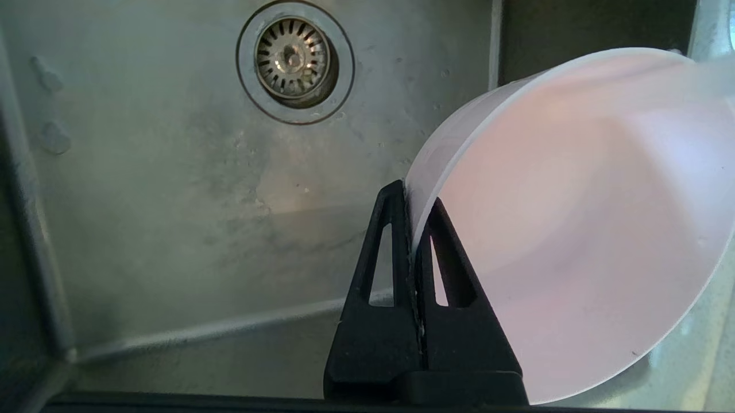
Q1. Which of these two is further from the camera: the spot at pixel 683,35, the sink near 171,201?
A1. sink near 171,201

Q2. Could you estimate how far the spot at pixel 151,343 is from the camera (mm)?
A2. 342

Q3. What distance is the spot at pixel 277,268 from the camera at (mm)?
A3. 378

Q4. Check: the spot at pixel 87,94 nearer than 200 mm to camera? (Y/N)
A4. N

